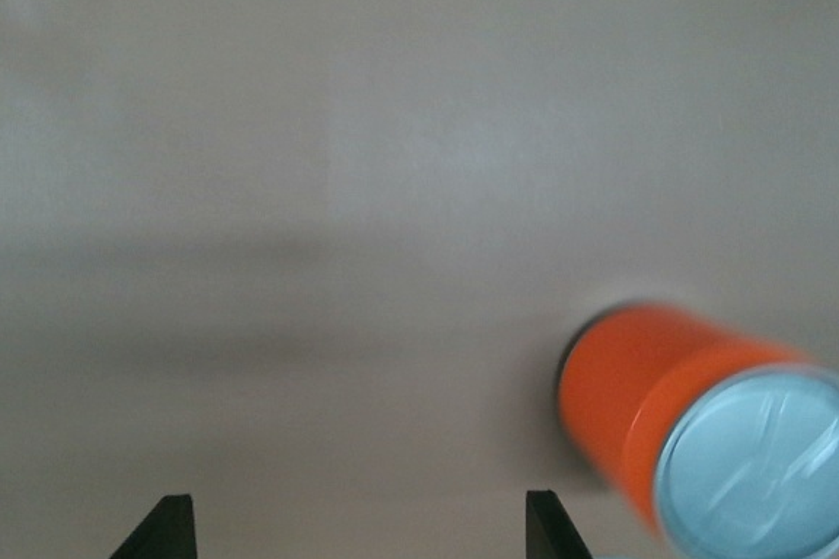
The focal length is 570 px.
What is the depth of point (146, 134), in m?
0.55
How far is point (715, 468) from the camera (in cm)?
40.6
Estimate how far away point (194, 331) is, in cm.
58.4
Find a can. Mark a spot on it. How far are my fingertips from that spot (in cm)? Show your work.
Where the fingertips would meet: at (361, 500), depth ≈ 16.4 cm
Can: at (723, 431), depth ≈ 40.1 cm
Forward = object depth - fingertip depth = 40.1 - 16.4 = 23.7 cm
Right of the fingertips ≈ 24.4 cm
Down from the fingertips ≈ 3.8 cm
Total distance = √(forward² + right² + down²) = √(23.7² + 24.4² + 3.8²) = 34.2 cm
